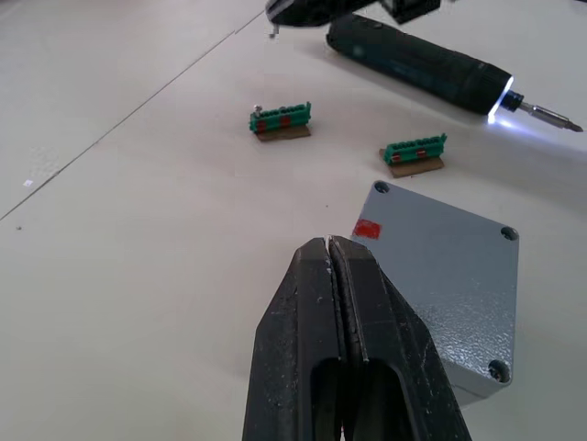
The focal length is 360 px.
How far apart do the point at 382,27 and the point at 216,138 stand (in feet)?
0.588

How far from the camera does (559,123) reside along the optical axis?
0.958 feet

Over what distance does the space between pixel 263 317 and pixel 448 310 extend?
0.327ft

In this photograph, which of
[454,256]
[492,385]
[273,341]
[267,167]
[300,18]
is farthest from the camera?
[267,167]

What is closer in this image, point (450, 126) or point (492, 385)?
point (492, 385)

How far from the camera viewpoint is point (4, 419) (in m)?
0.154

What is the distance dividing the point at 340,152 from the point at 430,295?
0.494 ft

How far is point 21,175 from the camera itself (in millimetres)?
234

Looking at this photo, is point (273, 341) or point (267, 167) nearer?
point (273, 341)

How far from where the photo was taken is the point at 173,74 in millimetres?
313

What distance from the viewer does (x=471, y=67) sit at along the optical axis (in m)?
0.293

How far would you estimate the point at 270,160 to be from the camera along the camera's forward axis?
0.259 metres

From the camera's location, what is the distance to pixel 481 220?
6.69 inches

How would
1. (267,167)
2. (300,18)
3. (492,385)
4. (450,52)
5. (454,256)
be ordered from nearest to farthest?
(492,385)
(454,256)
(300,18)
(267,167)
(450,52)

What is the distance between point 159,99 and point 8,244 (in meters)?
0.151

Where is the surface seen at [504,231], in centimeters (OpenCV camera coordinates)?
(9.9, 0.6, 16.9)

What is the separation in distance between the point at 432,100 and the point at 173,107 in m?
0.222

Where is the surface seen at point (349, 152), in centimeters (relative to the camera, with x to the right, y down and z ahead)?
(4.1, -5.0, 27.1)

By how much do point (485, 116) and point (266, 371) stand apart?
1.080 feet

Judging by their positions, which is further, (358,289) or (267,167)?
(267,167)

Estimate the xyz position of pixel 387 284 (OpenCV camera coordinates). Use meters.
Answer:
(0.019, 0.013, 0.073)

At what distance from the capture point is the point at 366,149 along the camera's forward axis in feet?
0.900

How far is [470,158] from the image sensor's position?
10.99 inches
